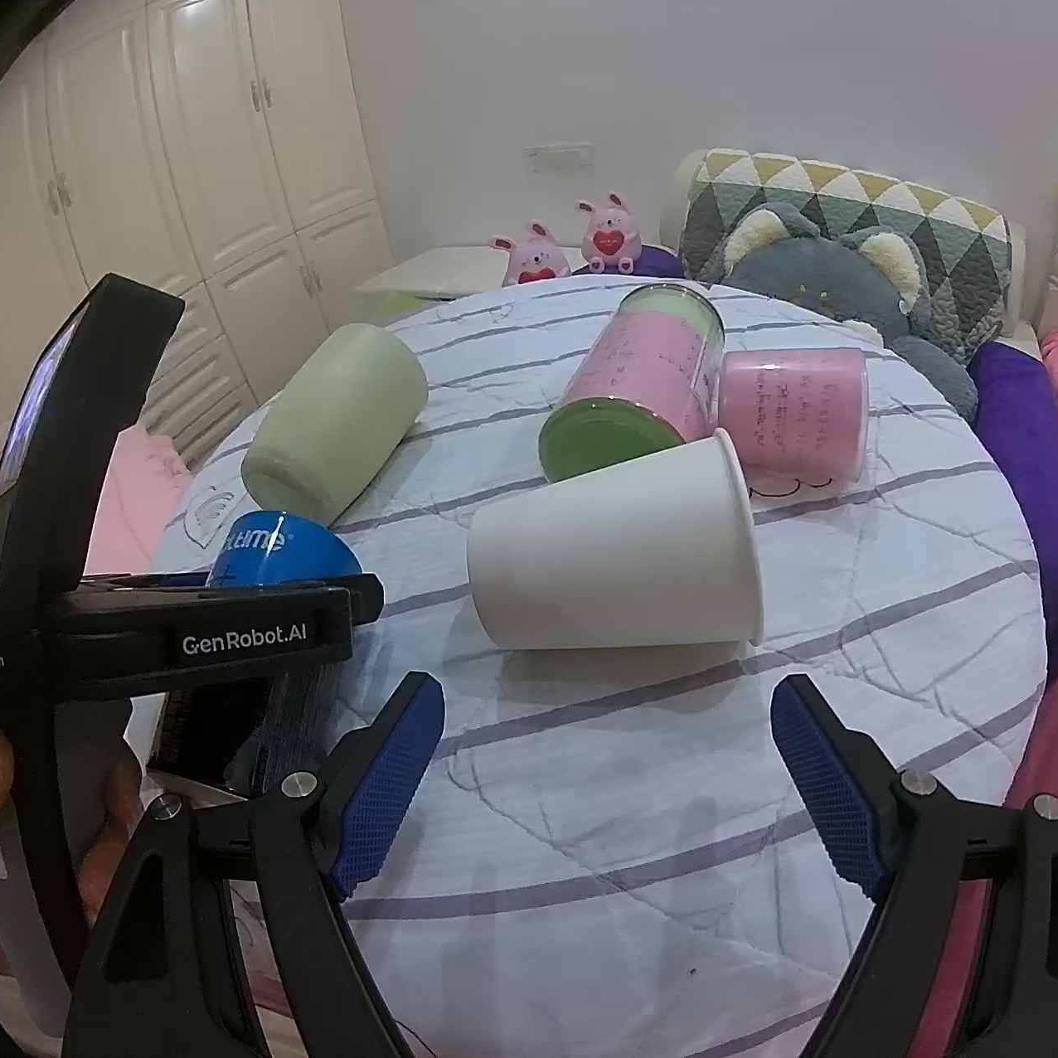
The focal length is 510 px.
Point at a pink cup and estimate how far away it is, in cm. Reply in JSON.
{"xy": [791, 412], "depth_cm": 20.7}
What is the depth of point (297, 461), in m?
0.206
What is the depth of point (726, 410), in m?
0.217
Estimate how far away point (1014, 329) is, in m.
0.649
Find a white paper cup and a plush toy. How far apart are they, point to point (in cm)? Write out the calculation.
White paper cup: at (639, 550), depth ≈ 14.2 cm
Plush toy: at (533, 259), depth ≈ 67.4 cm
Difference across the image ≈ 44.9 cm
Depth difference = 67.4 − 14.2 = 53.2 cm
Total distance = √(difference across the image² + depth difference²) = √(44.9² + 53.2²) = 69.6 cm
